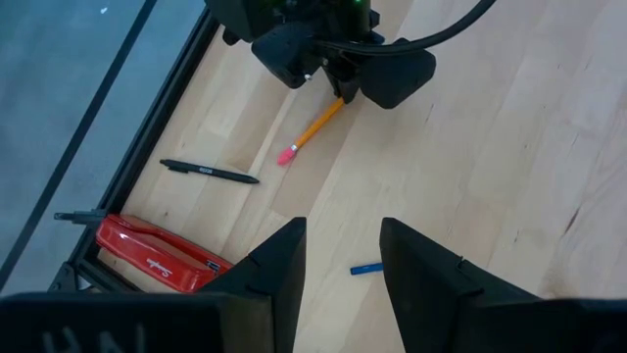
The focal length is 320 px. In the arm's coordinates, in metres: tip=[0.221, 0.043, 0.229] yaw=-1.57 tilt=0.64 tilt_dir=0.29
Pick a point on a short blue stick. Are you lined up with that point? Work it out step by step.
Short blue stick: at (367, 269)
Going straight down, the gripper lands at: (374, 253)
Offset right in the picture ~ -0.008 m
Offset up in the picture ~ -0.016 m
Picture right, in the arm's axes = (cos(yaw), sin(yaw)) = (cos(-1.57), sin(-1.57)) = (0.001, -1.000)
Picture up, in the arm's axes = (-sin(yaw), cos(yaw)) = (1.000, 0.001)
Move = offset right * picture right + offset up * picture up = -0.008 * (0.001, -1.000) + (-0.016) * (1.000, 0.001) = (-0.016, 0.008) m
Goal = tip + move = (0.221, 0.043) + (-0.016, 0.008) = (0.205, 0.051) m
Distance to move = sqrt((-0.016)**2 + 0.008**2) = 0.018 m
Lined up (within 0.02 m)? 0.018 < 0.02, so yes
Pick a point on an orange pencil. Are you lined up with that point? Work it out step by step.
Orange pencil: at (315, 125)
Going straight down, the gripper lands at: (374, 253)
Offset right in the picture ~ -0.062 m
Offset up in the picture ~ 0.151 m
Picture right, in the arm's axes = (cos(yaw), sin(yaw)) = (cos(-1.57), sin(-1.57)) = (0.001, -1.000)
Picture up, in the arm's axes = (-sin(yaw), cos(yaw)) = (1.000, 0.001)
Move = offset right * picture right + offset up * picture up = -0.062 * (0.001, -1.000) + 0.151 * (1.000, 0.001) = (0.151, 0.062) m
Goal = tip + move = (0.221, 0.043) + (0.151, 0.062) = (0.372, 0.105) m
Distance to move = sqrt(0.151**2 + 0.062**2) = 0.163 m
Lined up (within 0.02 m)? 0.163 >= 0.02, so no
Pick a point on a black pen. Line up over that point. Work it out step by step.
Black pen: at (209, 172)
Going straight down, the gripper lands at: (374, 253)
Offset right in the picture ~ -0.201 m
Offset up in the picture ~ 0.102 m
Picture right, in the arm's axes = (cos(yaw), sin(yaw)) = (cos(-1.57), sin(-1.57)) = (0.001, -1.000)
Picture up, in the arm's axes = (-sin(yaw), cos(yaw)) = (1.000, 0.001)
Move = offset right * picture right + offset up * picture up = -0.201 * (0.001, -1.000) + 0.102 * (1.000, 0.001) = (0.102, 0.201) m
Goal = tip + move = (0.221, 0.043) + (0.102, 0.201) = (0.323, 0.244) m
Distance to move = sqrt(0.102**2 + 0.201**2) = 0.225 m
Lined up before moving (within 0.02 m)? 0.225 >= 0.02, so no
